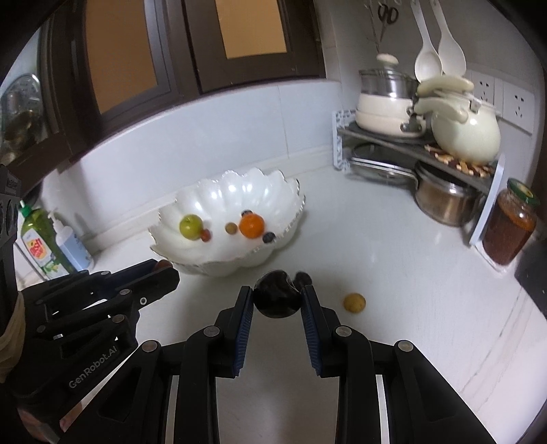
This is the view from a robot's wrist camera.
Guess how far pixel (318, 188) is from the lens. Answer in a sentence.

Relative to the camera, pixel (318, 188) sits at a depth of 0.483 meters.

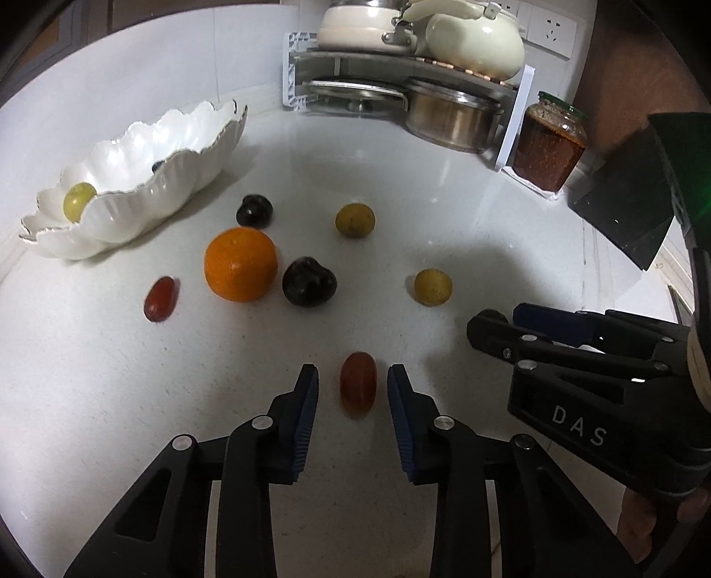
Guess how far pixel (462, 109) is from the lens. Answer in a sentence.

Relative to the camera, pixel (462, 109) sits at a depth of 0.287 meters.

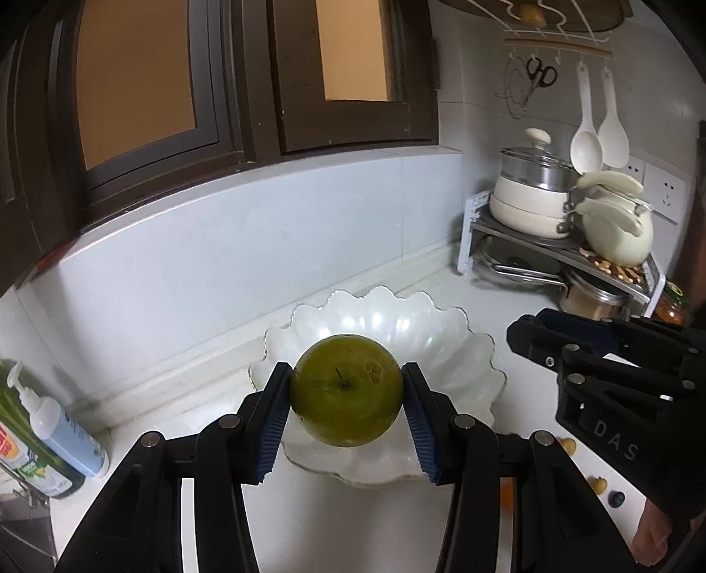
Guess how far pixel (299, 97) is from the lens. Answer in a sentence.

Relative to the camera, pixel (299, 97) sits at a depth of 0.334 meters.

